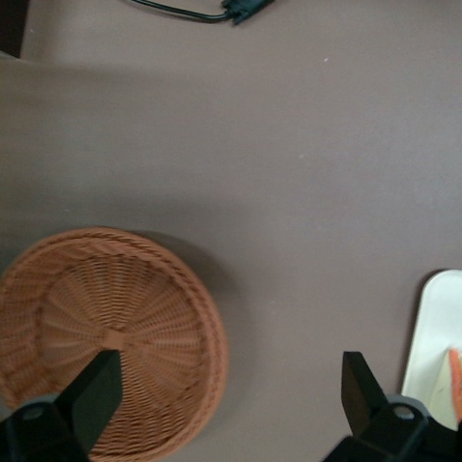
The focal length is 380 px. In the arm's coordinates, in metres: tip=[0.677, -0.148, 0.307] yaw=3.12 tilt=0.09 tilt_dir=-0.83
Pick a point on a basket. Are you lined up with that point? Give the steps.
Basket: at (91, 290)
Where the gripper would land: (267, 253)
Gap right in the image ≈ -0.220 m
Gap up in the image ≈ -0.044 m
Image right, in the arm's axes = (cos(yaw), sin(yaw)) = (cos(3.12), sin(3.12)) = (-1.000, 0.022)
Image up, in the arm's axes = (-sin(yaw), cos(yaw)) = (-0.022, -1.000)
Move = gap right × image right + gap up × image up = -0.220 × (-1.000, 0.022) + (-0.044) × (-0.022, -1.000) = (0.221, 0.039) m
Target = tip + move = (0.677, -0.148) + (0.221, 0.039) = (0.898, -0.109) m
Length of the move = √(0.221² + 0.039²) = 0.224 m
Lined up (within 0.02 m)? 0.224 ≥ 0.02, so no
